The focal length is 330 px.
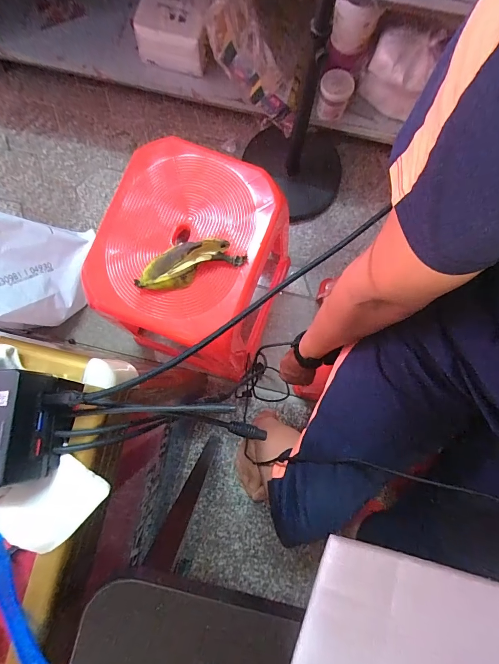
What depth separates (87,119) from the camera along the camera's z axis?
1.092m

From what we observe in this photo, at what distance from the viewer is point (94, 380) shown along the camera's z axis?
0.253m

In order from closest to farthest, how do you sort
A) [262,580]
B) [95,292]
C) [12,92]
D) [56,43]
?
[95,292]
[262,580]
[56,43]
[12,92]

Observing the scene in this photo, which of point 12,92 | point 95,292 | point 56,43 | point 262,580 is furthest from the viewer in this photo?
point 12,92

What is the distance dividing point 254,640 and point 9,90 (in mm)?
1594

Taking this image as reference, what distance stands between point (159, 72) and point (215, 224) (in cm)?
80.4

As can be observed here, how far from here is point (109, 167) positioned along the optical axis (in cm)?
107.1

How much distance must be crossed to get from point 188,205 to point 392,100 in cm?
74.2

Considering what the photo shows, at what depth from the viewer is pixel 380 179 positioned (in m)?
1.027

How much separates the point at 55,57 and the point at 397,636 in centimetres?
152.6

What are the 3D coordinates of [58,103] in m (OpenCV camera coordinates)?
(-0.657, -0.786, 1.131)

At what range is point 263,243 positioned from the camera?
52.8 cm

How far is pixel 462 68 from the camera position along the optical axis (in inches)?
5.68

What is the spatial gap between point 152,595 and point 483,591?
21.4cm

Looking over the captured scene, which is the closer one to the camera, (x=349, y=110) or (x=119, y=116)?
(x=349, y=110)

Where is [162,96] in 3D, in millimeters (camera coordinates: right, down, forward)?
(-282, -767, 1069)

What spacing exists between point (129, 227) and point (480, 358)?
20.49 inches

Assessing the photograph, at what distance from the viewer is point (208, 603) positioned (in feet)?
0.708

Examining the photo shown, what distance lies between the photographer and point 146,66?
98.5 centimetres

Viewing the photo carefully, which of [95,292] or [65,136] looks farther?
[65,136]

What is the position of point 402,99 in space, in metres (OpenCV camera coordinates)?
(0.414, -0.633, 0.893)

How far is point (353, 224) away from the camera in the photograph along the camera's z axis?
1.034 metres

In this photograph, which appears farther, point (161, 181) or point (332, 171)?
point (332, 171)
